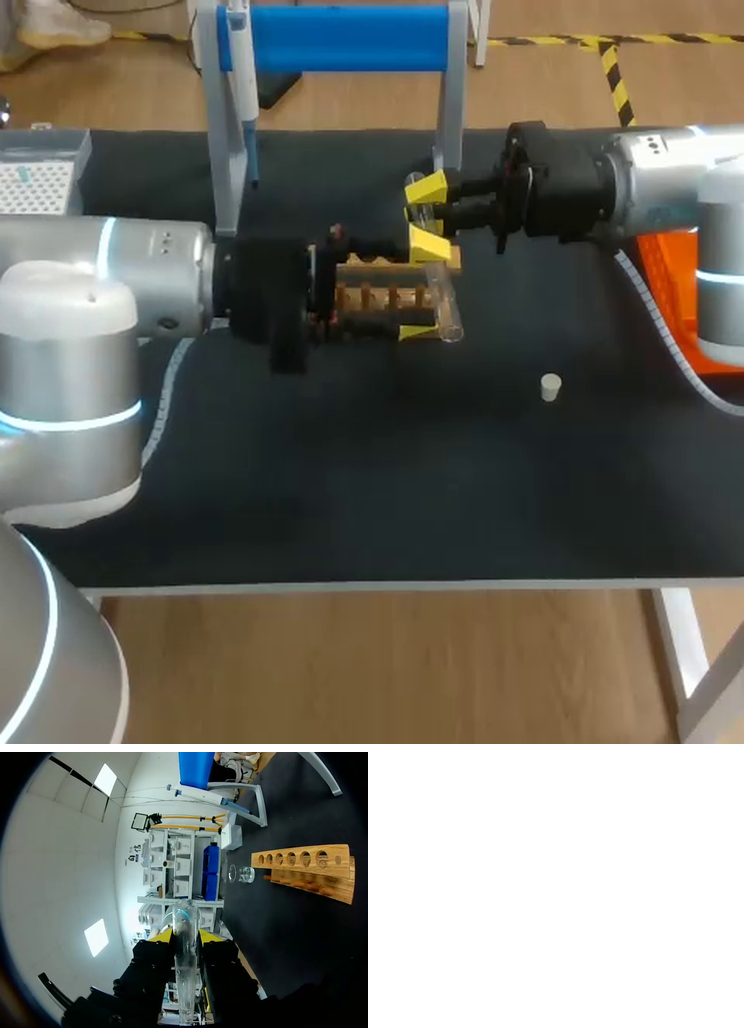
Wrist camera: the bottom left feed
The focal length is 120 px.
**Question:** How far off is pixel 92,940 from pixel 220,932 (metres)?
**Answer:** 2.37m

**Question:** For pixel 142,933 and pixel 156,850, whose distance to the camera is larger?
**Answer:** Pixel 142,933

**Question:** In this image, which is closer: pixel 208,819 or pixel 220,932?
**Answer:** Pixel 208,819

